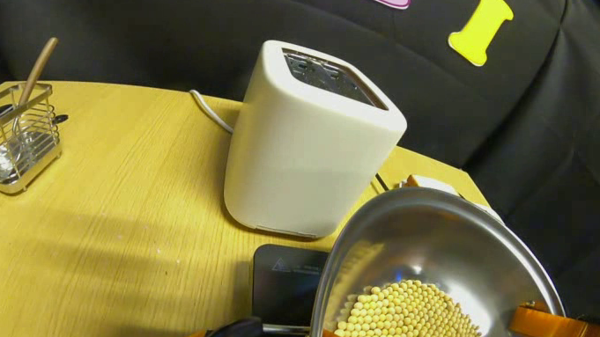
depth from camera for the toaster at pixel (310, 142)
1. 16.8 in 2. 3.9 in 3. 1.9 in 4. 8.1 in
4
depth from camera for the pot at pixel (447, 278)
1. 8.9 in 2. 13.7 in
1
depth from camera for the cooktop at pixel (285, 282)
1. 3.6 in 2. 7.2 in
2
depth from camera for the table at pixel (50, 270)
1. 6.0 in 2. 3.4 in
1
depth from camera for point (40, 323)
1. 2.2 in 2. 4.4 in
2
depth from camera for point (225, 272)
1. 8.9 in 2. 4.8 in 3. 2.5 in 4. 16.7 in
1
